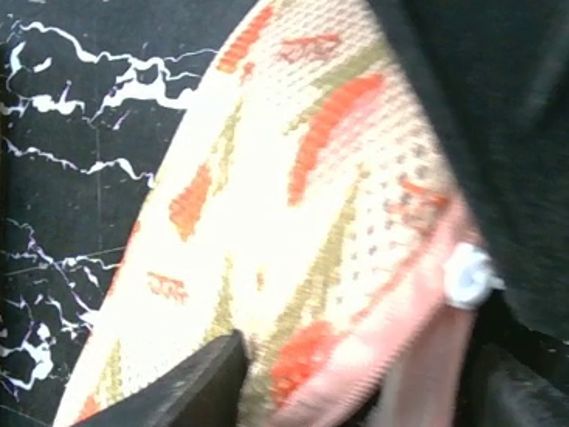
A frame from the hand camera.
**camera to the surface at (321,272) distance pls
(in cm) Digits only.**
12.2

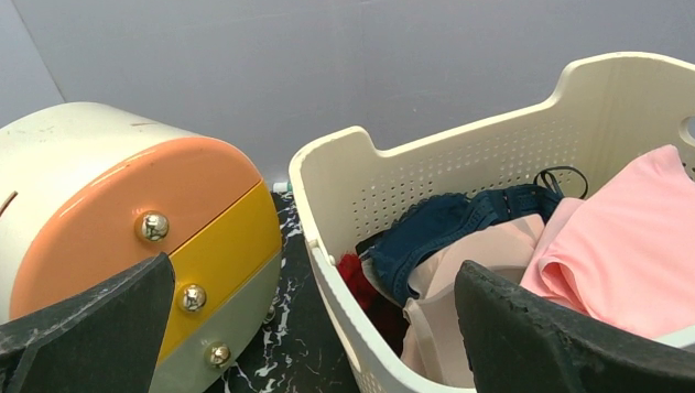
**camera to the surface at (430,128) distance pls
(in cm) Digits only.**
64.4

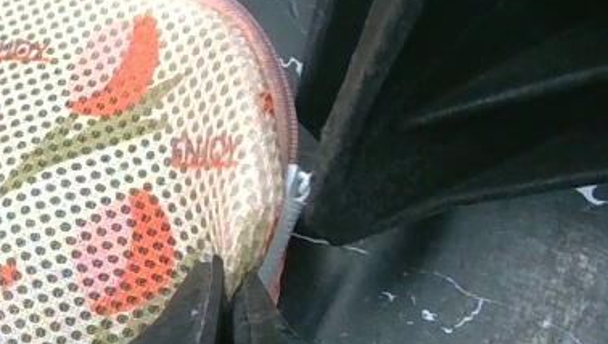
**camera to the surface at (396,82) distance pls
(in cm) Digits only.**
11.9

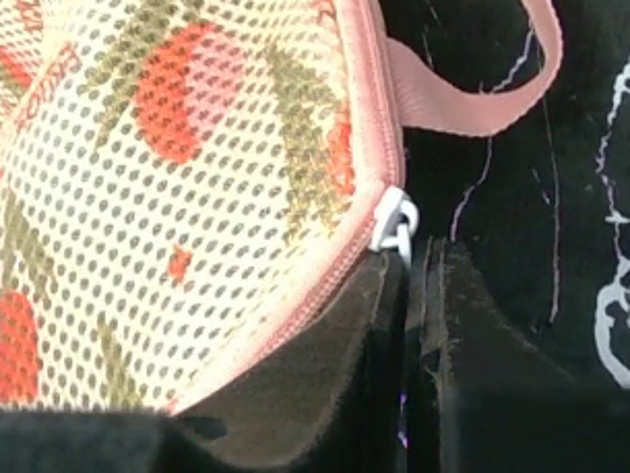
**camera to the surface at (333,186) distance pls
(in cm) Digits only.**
14.6

